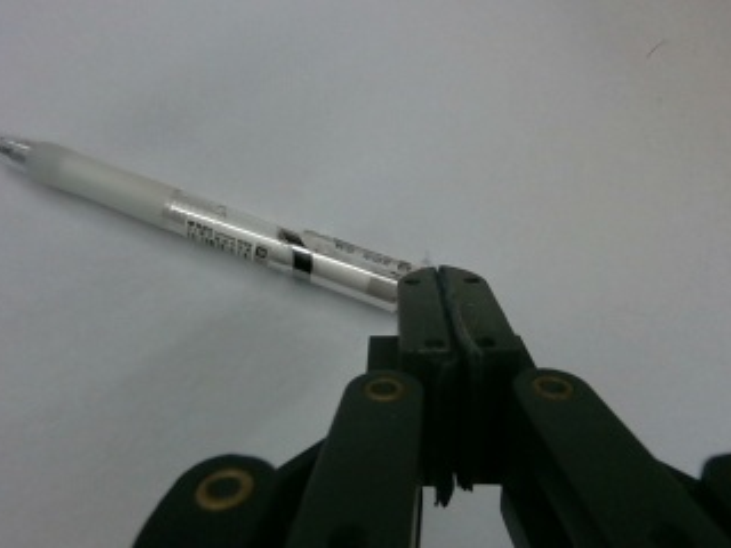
Q1. Depth of the surface at <213, 71> from the viewer in mm? A rough figure will do. Number only.
A1. 159

Q2. Could you estimate how far the pen at <211, 220> is from the camera in mm? A rough figure will do. Number only.
A2. 138

Q3. Guess how far the surface at <37, 266> is from the lens. Use mm. A rough figure will do. Number only.
A3. 137

Q4. Length of the straight line joining the pen at <211, 220> and the surface at <115, 65> in mm? A rough figure will do. Number only.
A4. 63

Q5. The surface at <362, 176> and the surface at <51, 437>: which one is nearer to the camera?
A5. surface at <51, 437>

Q6. Could you estimate how far the surface at <115, 65> is from the camera in mm? A rough figure will do. Number only.
A6. 156

Q7. Please determine how far apart the surface at <39, 329> and the surface at <213, 71> are. Use mm. A rough figure will do. Number only.
A7. 90

